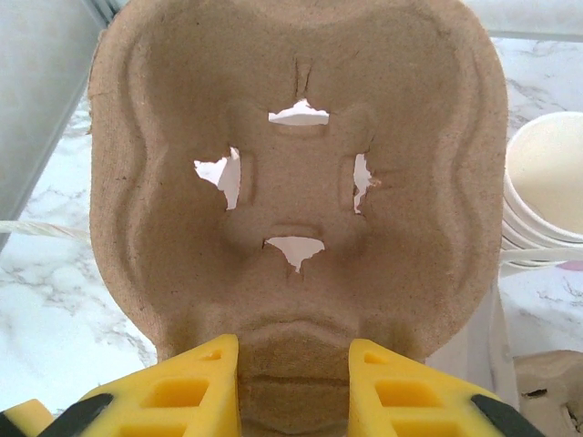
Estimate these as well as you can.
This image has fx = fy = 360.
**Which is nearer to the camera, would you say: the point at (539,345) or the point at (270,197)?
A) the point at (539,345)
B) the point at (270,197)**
B

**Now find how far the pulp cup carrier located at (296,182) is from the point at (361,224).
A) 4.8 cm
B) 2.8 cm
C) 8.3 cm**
B

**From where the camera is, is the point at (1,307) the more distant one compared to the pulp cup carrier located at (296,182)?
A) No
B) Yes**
B

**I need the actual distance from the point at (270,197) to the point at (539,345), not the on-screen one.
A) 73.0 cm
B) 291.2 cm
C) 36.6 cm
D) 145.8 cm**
C

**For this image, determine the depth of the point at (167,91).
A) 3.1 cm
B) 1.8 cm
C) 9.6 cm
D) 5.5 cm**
C

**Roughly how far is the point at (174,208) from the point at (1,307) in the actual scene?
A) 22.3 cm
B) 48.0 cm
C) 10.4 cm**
B

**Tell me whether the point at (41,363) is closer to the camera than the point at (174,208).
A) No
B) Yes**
A

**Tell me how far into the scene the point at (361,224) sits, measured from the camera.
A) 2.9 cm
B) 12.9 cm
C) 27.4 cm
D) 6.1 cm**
B

